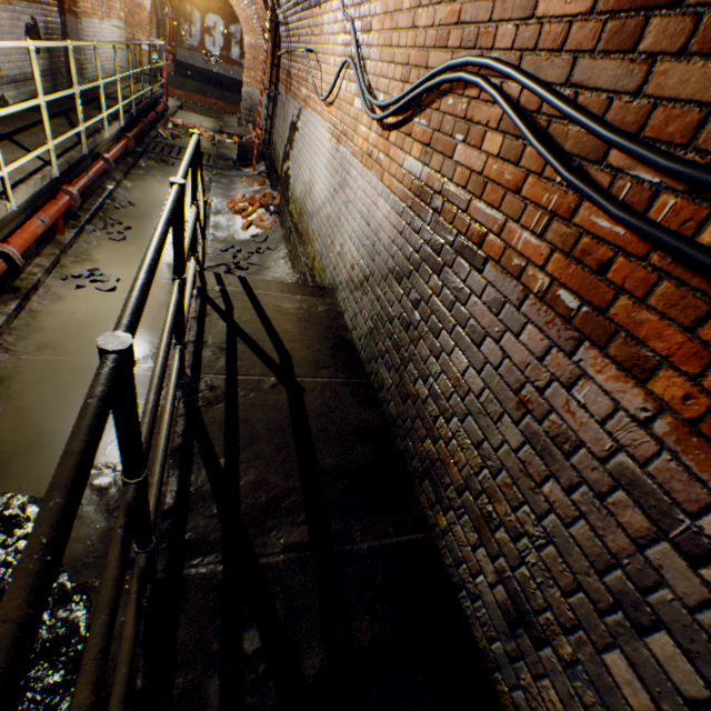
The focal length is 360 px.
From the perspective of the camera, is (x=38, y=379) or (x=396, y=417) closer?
(x=396, y=417)

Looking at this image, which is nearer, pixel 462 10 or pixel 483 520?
pixel 483 520

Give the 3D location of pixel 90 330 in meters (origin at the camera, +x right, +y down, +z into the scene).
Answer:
(-2.87, -0.27, 3.85)

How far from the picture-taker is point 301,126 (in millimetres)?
6102

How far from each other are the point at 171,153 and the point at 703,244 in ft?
39.1

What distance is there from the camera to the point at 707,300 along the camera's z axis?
0.90m

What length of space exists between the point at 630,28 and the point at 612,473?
1336 mm

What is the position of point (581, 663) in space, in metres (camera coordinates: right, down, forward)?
(0.76, 1.03, 1.19)

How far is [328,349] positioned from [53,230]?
4.50 meters

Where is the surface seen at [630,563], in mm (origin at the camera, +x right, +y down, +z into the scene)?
(821, 622, 1062)

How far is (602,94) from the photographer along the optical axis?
114 centimetres

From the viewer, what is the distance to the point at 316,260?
15.6 ft

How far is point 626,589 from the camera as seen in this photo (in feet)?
3.51

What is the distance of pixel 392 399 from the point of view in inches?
99.8

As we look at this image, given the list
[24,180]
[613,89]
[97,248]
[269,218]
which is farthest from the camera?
[269,218]

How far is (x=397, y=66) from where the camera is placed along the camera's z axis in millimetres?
2566

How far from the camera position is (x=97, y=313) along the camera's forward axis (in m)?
4.08

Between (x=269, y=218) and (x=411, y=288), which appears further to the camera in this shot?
(x=269, y=218)

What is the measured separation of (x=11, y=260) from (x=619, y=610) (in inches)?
208

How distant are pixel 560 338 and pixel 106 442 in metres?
3.34

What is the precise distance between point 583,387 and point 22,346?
15.1 feet

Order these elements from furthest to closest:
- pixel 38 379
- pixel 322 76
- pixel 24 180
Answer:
pixel 322 76
pixel 24 180
pixel 38 379

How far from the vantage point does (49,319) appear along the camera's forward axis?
3.81 meters
